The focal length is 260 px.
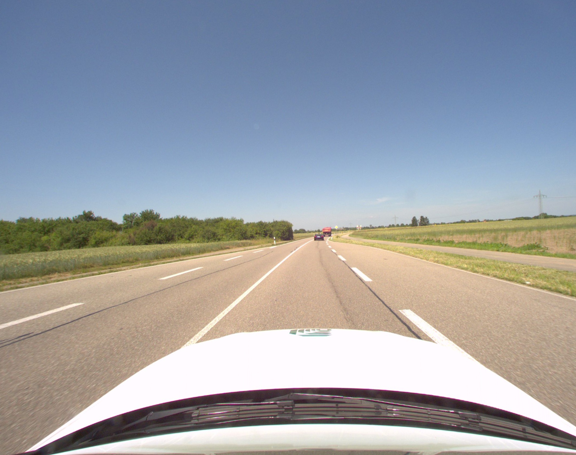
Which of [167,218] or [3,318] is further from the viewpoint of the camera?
[167,218]

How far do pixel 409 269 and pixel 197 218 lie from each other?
248 ft

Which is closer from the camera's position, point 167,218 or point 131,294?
point 131,294

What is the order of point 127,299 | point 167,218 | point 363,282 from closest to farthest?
point 127,299 → point 363,282 → point 167,218

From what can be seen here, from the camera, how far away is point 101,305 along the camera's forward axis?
6042 mm

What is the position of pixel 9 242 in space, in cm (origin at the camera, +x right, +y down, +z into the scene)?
(-5812, 323, 5857)

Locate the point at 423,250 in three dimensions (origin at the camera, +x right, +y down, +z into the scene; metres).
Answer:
(9.70, 1.59, 17.62)

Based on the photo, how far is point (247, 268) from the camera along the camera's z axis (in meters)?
11.5

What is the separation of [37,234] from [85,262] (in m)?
53.3

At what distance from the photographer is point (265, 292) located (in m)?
6.68

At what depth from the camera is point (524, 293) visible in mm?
5587

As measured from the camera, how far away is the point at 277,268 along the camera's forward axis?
11131mm

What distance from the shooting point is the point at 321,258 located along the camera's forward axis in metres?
15.0

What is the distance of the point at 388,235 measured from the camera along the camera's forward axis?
44.8m

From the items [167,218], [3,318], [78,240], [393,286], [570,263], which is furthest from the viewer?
[167,218]

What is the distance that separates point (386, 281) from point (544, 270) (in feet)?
19.0

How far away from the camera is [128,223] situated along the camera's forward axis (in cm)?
7050

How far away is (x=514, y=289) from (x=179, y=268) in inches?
483

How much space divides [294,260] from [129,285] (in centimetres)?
792

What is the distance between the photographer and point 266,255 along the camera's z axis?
18.1 metres

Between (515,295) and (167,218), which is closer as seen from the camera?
(515,295)

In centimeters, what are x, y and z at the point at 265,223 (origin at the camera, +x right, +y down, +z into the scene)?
(-543, -85, 6453)

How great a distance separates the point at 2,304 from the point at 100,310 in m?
3.03
